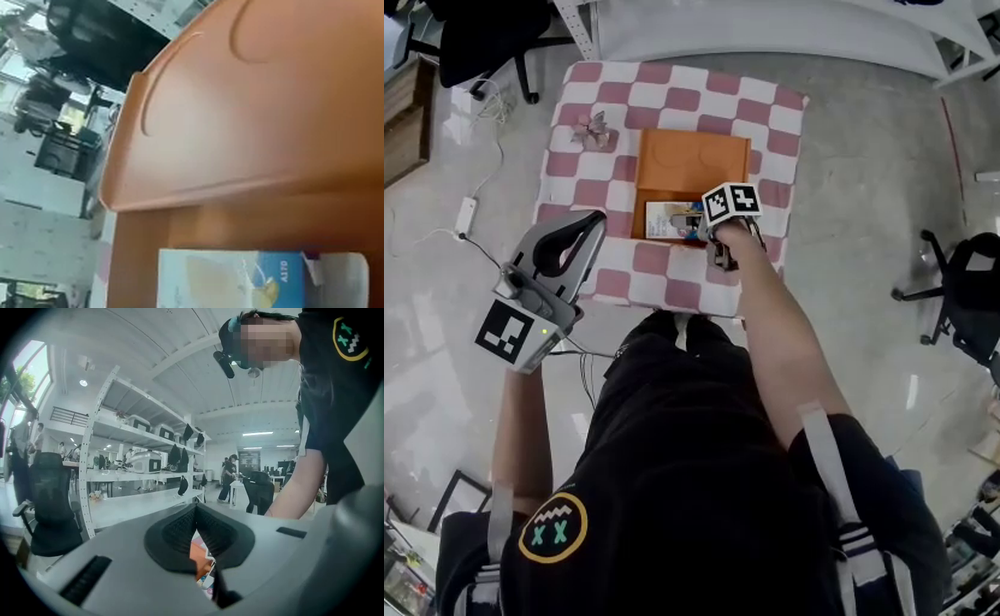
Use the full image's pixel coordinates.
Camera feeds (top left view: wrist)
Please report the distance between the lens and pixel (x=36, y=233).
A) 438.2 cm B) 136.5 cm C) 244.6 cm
C)
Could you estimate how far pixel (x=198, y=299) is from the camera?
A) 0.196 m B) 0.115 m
B)
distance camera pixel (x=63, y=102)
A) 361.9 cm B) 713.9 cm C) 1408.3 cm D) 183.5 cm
A)
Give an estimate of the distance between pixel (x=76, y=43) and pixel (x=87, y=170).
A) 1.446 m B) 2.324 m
B)
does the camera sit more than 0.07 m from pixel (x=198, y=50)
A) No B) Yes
B)
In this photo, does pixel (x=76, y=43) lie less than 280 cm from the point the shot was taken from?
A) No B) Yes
B)
